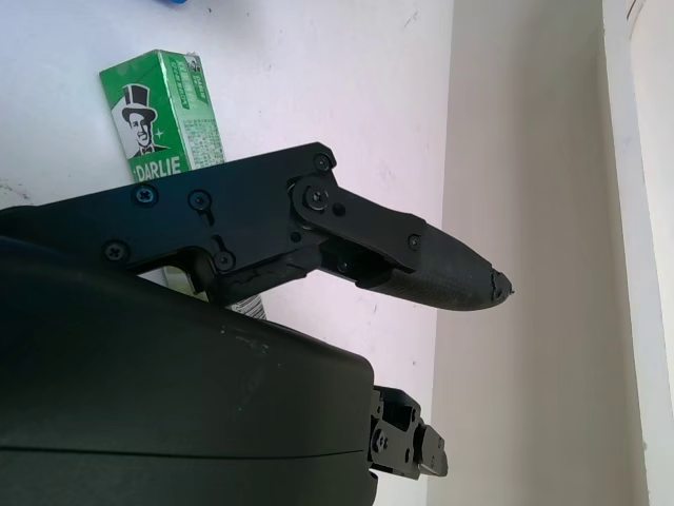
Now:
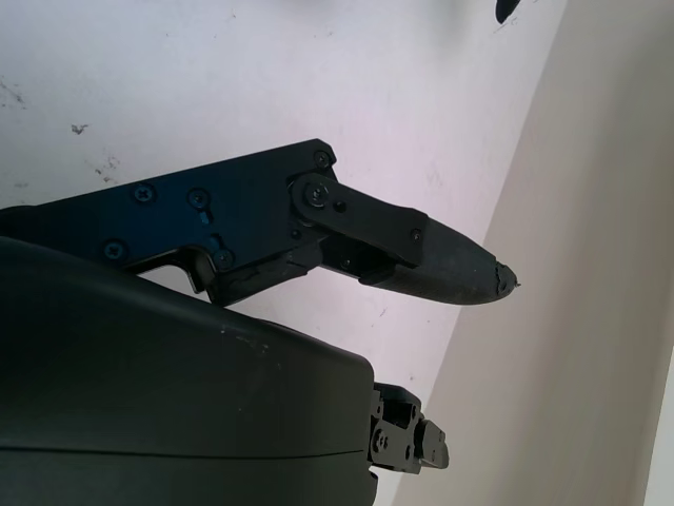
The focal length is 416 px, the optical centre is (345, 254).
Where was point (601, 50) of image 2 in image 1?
[498, 27]
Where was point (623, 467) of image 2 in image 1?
[614, 387]
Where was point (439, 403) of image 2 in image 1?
[441, 379]
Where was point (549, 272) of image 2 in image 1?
[506, 234]
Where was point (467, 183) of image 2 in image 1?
[414, 172]
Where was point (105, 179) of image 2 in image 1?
hidden
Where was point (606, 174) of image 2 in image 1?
[531, 135]
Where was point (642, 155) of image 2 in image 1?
[557, 112]
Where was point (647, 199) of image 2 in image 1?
[571, 149]
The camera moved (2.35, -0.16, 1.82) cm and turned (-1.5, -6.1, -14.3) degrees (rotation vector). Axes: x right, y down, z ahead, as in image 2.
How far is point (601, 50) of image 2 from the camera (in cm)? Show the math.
In image 1: (498, 27)
Lens distortion: small
With the camera's turn undone = (498, 27) rotated by (1.5, 6.1, 14.3) degrees = (610, 54)
Parallax in x = 610 − 601 = 9 px, too small to triangulate
Depth ≈ 63.6 cm
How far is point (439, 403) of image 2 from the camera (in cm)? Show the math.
In image 1: (441, 379)
Lens distortion: small
With the camera's turn undone = (441, 379) rotated by (1.5, 6.1, 14.3) degrees = (454, 396)
Parallax in x = 454 − 439 = 15 px
Pixels from centre = 454 − 345 = 109 px
Depth = (focal length × move right − pixels from centre × move ahead) ÷ parallax = (416 × 2.35 − 109 × 1.82) ÷ 15 = (977.6 − 198.38) ÷ 15 = 779.22 ÷ 15 = 51.9 cm
